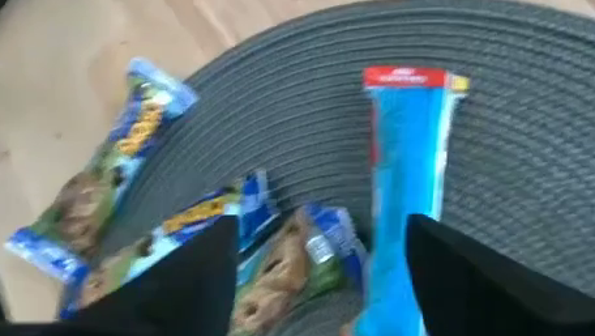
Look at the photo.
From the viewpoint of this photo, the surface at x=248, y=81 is 23.0 cm away.
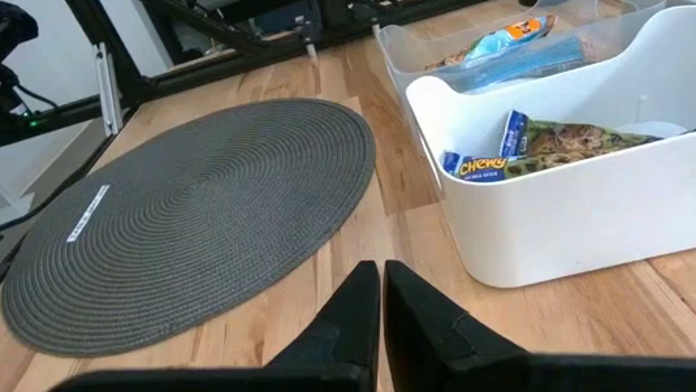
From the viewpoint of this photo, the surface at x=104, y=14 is 66.0 cm away.
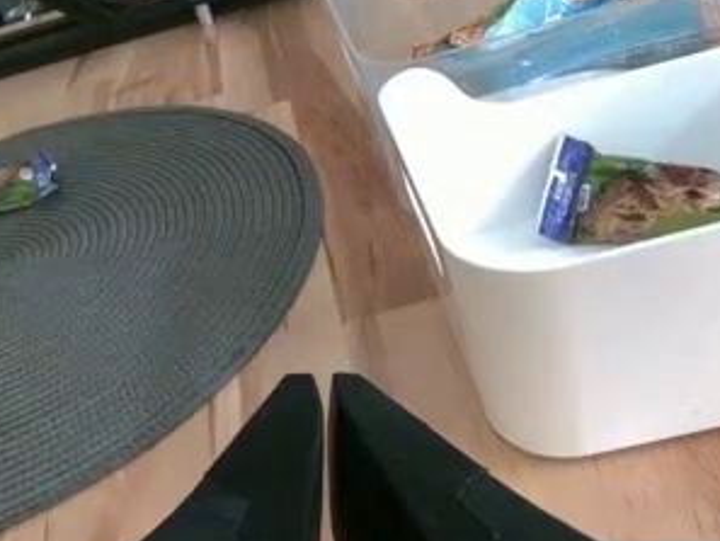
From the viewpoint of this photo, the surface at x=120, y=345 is 33.2 cm away.
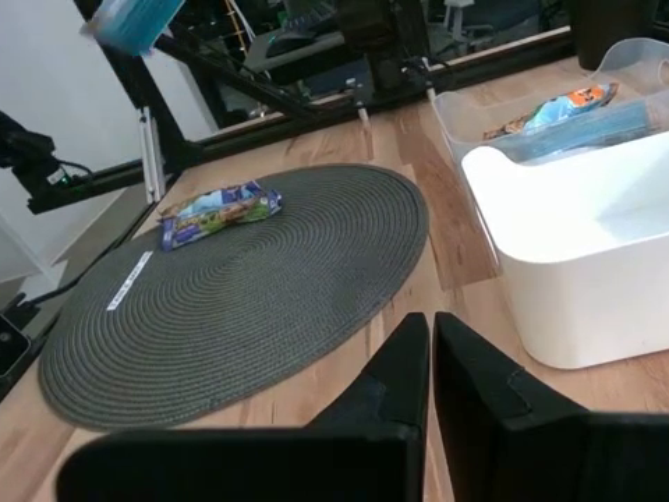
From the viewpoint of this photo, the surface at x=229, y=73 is 71.6 cm away.
